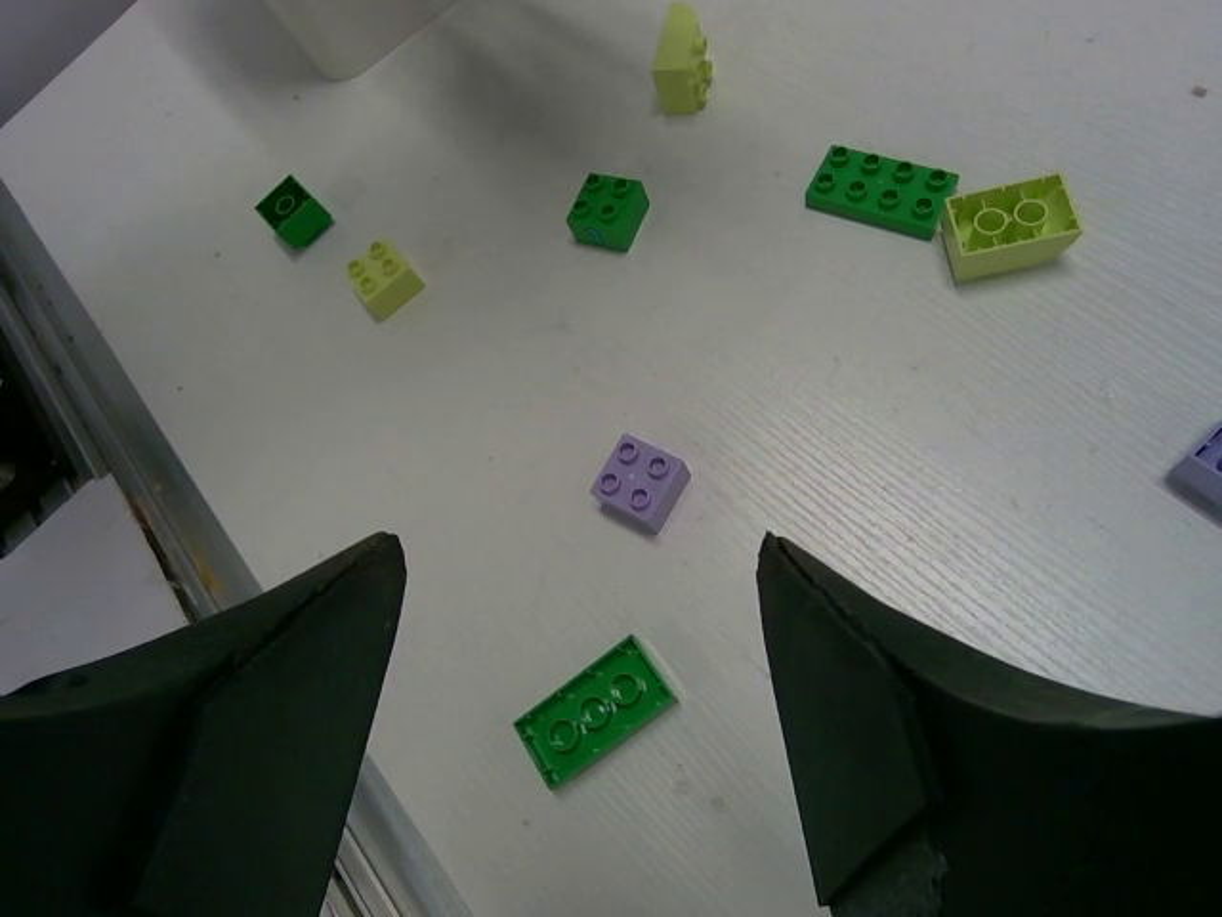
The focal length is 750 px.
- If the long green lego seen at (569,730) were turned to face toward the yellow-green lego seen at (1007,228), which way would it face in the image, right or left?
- right
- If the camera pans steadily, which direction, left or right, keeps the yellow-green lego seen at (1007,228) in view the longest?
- right
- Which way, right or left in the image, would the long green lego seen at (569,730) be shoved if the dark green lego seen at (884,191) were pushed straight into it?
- left
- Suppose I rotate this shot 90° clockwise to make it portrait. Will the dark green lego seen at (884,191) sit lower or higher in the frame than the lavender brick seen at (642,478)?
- lower
